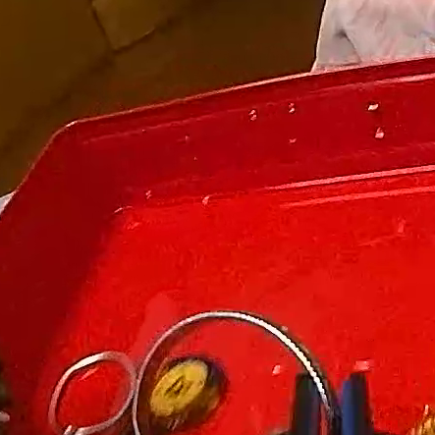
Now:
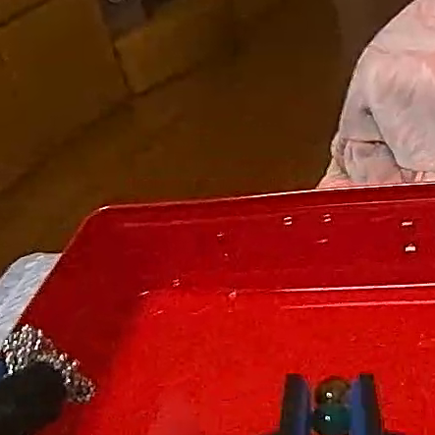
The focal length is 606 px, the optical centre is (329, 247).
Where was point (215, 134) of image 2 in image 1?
[199, 82]
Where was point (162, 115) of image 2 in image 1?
[145, 69]
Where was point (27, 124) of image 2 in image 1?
[10, 90]
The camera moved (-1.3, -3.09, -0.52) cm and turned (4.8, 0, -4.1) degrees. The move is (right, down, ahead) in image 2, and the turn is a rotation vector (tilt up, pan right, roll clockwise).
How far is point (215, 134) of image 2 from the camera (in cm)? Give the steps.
In image 1: (199, 82)
Lens distortion: too large to triangulate
Estimated depth ≈ 160.7 cm
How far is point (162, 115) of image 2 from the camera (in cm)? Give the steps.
In image 1: (145, 69)
Lens distortion: too large to triangulate
Estimated depth ≈ 174.5 cm
